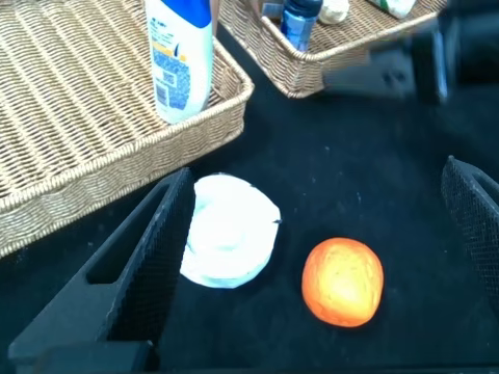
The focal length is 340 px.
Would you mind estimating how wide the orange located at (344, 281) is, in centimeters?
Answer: 6.8cm.
